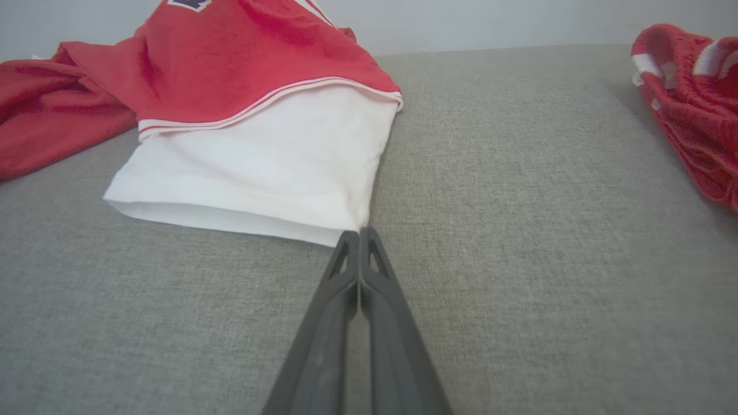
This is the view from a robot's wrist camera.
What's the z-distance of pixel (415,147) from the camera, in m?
0.156 m
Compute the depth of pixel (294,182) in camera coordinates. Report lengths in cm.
12.6 cm
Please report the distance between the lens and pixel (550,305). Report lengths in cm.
9.6 cm
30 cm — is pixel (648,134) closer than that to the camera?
Yes
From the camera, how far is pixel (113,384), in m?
0.094 m
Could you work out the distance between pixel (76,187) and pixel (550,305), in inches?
9.8 in
